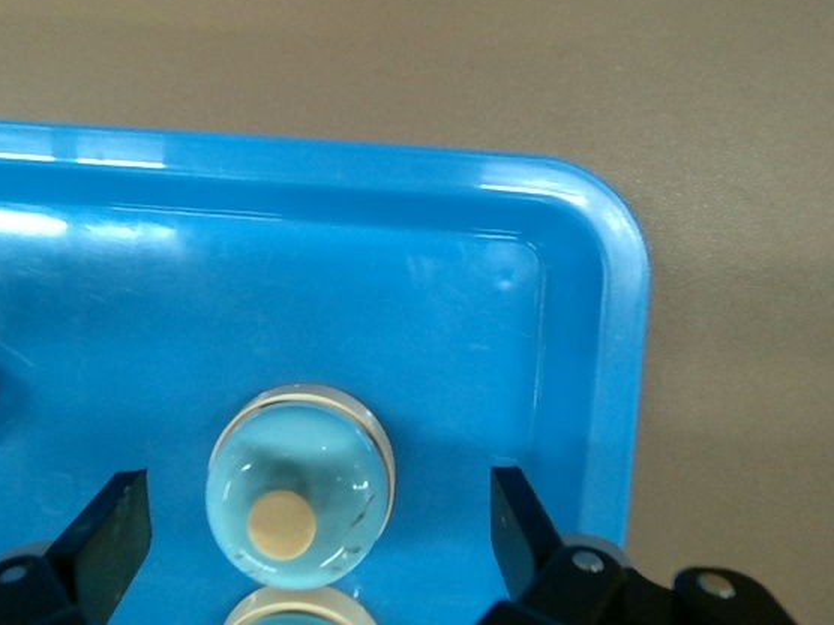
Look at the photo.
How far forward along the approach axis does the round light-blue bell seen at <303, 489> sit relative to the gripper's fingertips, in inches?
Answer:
The round light-blue bell seen at <303, 489>: 0.3 inches.
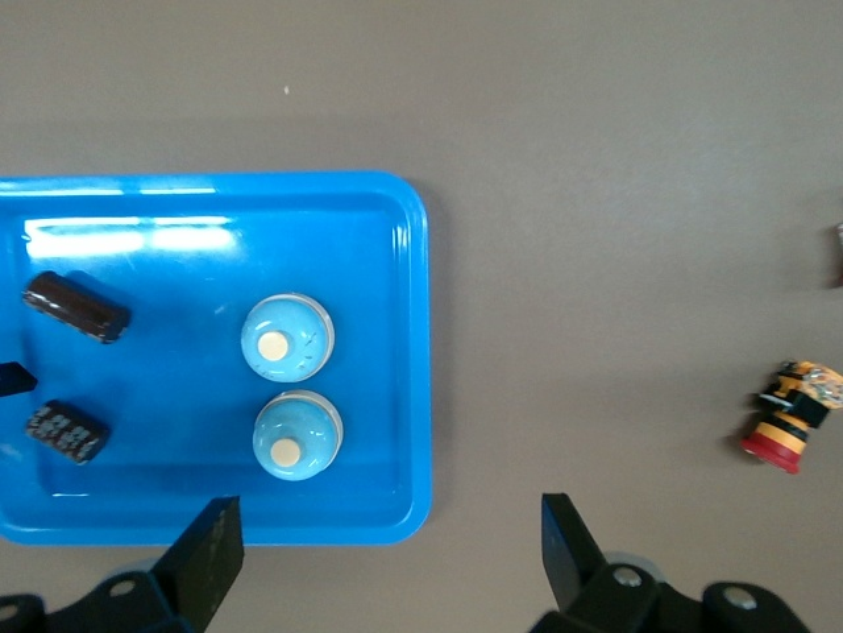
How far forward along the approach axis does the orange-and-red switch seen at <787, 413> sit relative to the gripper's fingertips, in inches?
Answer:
The orange-and-red switch seen at <787, 413>: 7.4 inches.
